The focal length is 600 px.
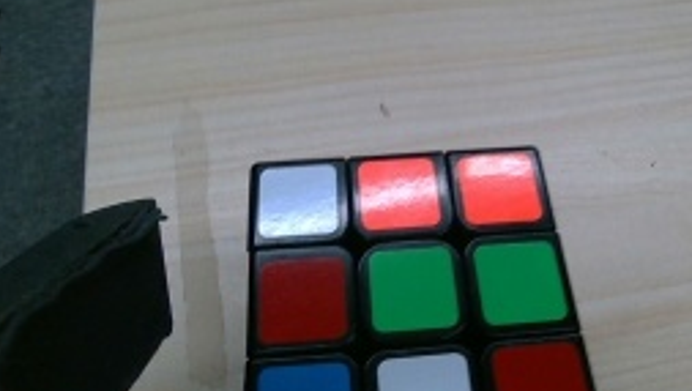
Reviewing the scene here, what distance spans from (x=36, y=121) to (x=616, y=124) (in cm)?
99.0

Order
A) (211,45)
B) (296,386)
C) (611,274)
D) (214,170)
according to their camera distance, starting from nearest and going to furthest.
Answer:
(296,386)
(611,274)
(214,170)
(211,45)

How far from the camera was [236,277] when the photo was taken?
0.165m

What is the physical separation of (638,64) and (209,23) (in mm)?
149

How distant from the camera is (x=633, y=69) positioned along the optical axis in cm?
19.4

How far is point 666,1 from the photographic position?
0.210 meters

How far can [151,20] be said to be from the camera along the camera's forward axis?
21.2 cm

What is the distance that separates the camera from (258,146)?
185 millimetres

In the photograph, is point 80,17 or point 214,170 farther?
point 80,17

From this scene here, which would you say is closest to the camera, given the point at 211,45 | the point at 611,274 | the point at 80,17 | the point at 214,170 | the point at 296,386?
the point at 296,386

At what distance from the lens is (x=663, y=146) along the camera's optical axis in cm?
17.9

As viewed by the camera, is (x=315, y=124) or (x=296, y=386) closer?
(x=296, y=386)

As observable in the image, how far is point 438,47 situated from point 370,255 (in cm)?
11.9

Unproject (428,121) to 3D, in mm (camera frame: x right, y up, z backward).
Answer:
(26, 23, -187)

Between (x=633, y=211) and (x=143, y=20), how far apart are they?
174 millimetres

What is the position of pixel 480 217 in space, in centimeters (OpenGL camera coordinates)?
(2.4, -0.4, -10.6)

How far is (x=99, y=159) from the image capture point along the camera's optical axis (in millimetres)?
186

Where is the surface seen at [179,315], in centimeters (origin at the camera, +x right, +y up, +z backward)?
(-4.3, -3.2, -16.1)

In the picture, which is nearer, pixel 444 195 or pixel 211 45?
pixel 444 195

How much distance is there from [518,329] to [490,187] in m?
0.027

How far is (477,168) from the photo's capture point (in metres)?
0.110

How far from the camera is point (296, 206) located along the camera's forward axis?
10.8 cm

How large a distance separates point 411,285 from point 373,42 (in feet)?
0.404
